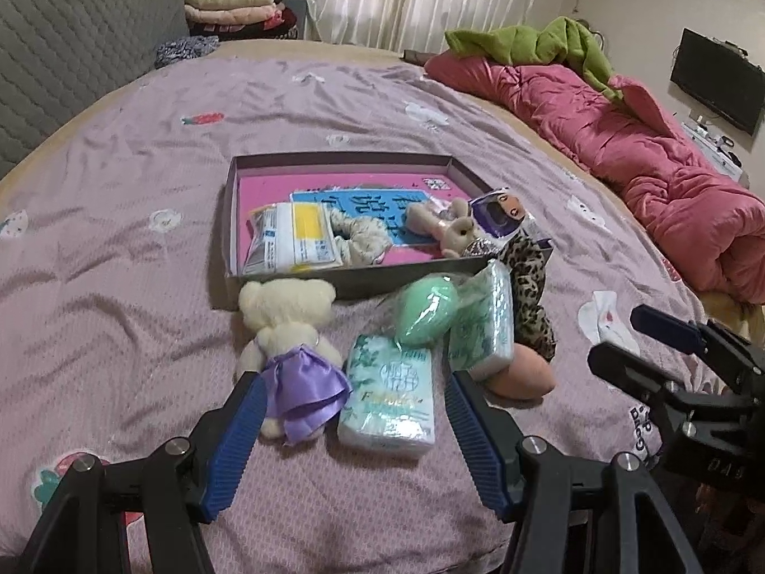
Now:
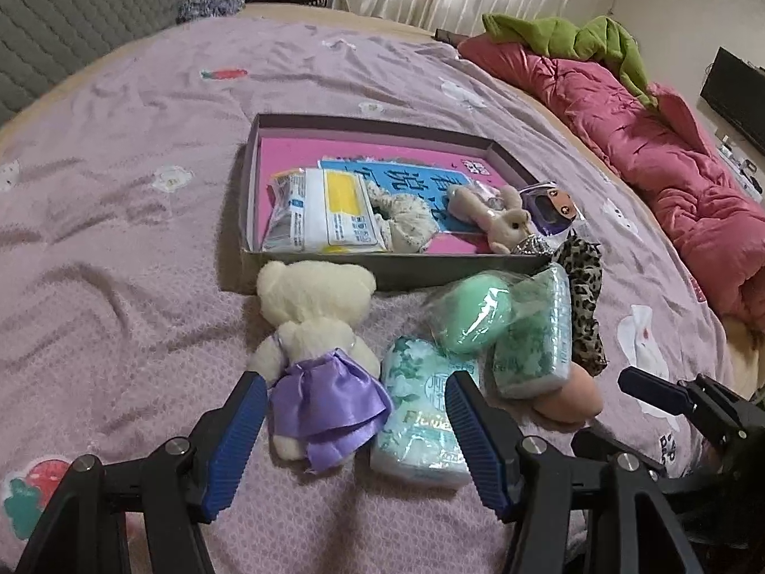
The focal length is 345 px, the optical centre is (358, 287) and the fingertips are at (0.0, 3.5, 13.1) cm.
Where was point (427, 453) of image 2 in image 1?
[383, 425]
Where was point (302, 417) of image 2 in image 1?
[278, 400]
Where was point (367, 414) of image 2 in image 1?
[328, 393]
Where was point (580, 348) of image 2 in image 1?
[526, 331]
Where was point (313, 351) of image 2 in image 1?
[283, 348]
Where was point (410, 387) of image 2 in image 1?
[367, 373]
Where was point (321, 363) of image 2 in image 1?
[290, 356]
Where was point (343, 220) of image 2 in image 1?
[307, 244]
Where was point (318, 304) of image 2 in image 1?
[288, 312]
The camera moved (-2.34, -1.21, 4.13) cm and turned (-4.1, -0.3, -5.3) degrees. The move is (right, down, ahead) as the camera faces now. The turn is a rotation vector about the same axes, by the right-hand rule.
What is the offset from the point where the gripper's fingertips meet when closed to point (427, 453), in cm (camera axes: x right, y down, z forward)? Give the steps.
Match in image 1: (383, 425)
Lens distortion: too large to triangulate
Estimated depth ≈ 14.1 cm
Right of the camera ≈ 3.1 cm
Down from the camera ≈ 7.5 cm
From the fingertips = (right, down, depth) - fingertips = (3.1, 7.5, 14.1) - (0.0, 3.5, 13.1) = (3.1, 4.0, 1.0) cm
Between the fingers? no
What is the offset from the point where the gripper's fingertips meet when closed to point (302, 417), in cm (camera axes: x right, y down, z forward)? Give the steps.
Match in image 1: (278, 400)
Lens distortion: small
Without the rotation = (278, 400) rotated by (4.1, 0.3, 5.3) degrees = (273, 366)
Parallax in y = 366 - 417 = -51 px
Pixels from centre = 366 - 287 = 79 px
Depth = (focal length × move down - pixels from centre × move ahead) / parallax = (345 × (-1.21) - 79 × 4.13) / (-51) = (-417.45 - 326.27) / (-51) = -743.72 / (-51) = 14.6 cm
Right of the camera ≈ -2.5 cm
Down from the camera ≈ 5.8 cm
From the fingertips = (right, down, depth) - fingertips = (-2.5, 5.8, 14.6) - (0.0, 3.5, 13.1) = (-2.5, 2.3, 1.5) cm
Between the fingers? no
